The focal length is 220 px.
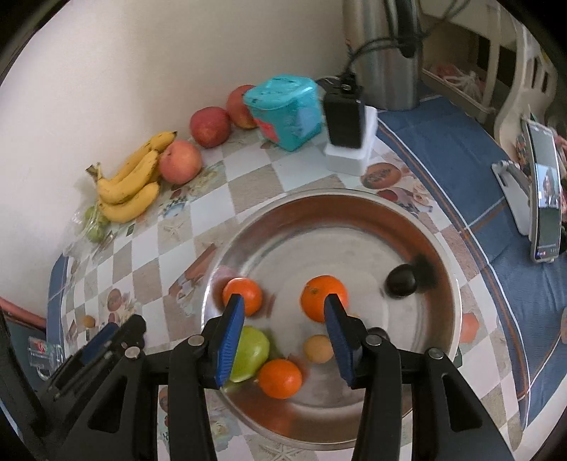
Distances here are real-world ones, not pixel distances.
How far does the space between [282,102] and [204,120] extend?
0.533 feet

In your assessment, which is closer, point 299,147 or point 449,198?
point 449,198

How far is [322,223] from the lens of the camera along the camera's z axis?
0.217m

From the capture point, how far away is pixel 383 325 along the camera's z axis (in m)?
0.169

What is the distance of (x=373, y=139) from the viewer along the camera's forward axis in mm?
247

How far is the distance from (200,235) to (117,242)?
8.64 inches

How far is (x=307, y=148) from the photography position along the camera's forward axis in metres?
0.279

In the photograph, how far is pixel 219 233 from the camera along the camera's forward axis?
10.23 inches

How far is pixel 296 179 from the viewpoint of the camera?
0.261 m

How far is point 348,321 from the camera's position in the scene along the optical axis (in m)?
0.087

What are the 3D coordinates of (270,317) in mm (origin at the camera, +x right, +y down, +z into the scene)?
(-12, 72, 203)

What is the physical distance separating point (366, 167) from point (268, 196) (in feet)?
0.411

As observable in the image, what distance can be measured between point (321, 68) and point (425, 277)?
430 millimetres

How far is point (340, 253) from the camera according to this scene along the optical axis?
0.680 ft

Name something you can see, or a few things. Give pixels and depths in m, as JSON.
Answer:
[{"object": "small tan fruit", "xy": [316, 349], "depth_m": 0.160}, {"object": "green fruit", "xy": [253, 351], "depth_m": 0.165}, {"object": "steel bowl", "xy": [418, 227], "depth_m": 0.161}]

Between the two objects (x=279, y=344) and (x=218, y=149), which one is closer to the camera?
(x=279, y=344)

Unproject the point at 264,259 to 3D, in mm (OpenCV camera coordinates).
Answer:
(-19, 16, 224)

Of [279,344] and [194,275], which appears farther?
[194,275]
